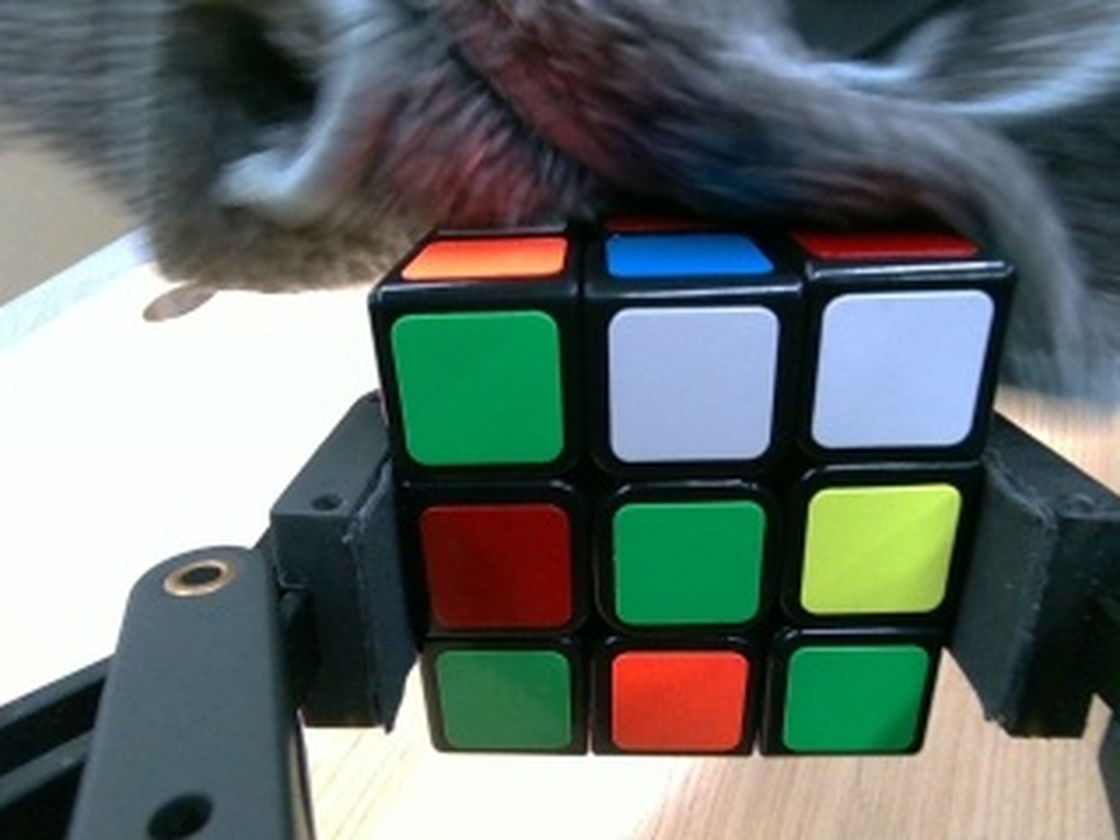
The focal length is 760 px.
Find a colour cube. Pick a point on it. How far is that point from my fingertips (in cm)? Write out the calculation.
Where the fingertips would meet: at (651, 433), depth ≈ 11.2 cm
Colour cube: at (691, 393), depth ≈ 7.6 cm
Ahead = object depth - fingertip depth = 7.6 - 11.2 = -3.6 cm
Right of the fingertips ≈ 0.1 cm
Down from the fingertips ≈ -0.5 cm
Straight-line distance = √(ahead² + right² + down²) = √((-3.6)² + 0.1² + (-0.5)²) = 3.6 cm
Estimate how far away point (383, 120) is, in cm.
9.0
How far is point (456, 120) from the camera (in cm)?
8.3
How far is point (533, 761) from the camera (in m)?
0.200
